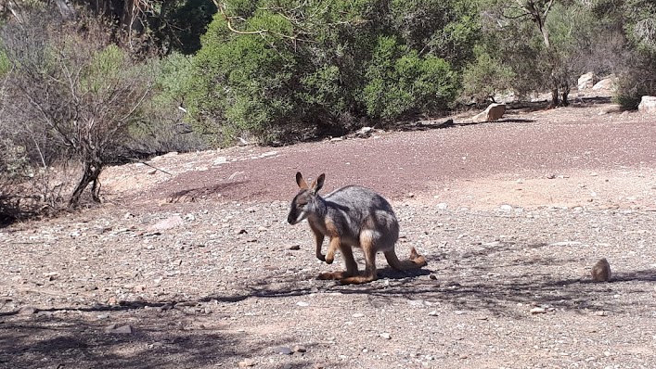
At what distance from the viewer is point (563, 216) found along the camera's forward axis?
37.0 ft

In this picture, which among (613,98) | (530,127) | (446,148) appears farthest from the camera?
(613,98)

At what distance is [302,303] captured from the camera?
7.27 m

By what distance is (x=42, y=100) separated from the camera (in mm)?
14625

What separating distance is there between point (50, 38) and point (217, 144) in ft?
22.4

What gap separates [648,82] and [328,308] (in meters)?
23.1

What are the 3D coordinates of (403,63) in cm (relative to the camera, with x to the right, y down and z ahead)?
(207, -333, 2295)

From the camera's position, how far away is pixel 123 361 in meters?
5.68

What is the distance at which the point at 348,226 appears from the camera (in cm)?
794

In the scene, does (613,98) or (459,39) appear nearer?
(459,39)

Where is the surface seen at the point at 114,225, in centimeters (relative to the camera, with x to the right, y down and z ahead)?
(-320, 62, 1243)

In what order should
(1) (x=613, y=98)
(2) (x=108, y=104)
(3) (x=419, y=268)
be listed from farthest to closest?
(1) (x=613, y=98), (2) (x=108, y=104), (3) (x=419, y=268)

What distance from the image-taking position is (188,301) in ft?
25.0

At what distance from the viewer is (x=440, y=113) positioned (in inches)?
1052

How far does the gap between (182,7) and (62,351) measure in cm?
3924

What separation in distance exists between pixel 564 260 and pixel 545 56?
22074 mm

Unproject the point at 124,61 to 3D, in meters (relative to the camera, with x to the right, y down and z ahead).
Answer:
(-4.40, -2.66, 18.07)

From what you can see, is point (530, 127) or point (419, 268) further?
point (530, 127)

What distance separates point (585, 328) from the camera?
6.43 m

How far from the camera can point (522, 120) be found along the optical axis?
25.0 m

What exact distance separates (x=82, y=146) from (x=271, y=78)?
8735mm

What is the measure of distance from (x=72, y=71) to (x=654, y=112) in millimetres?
18446

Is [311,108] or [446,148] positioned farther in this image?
[311,108]
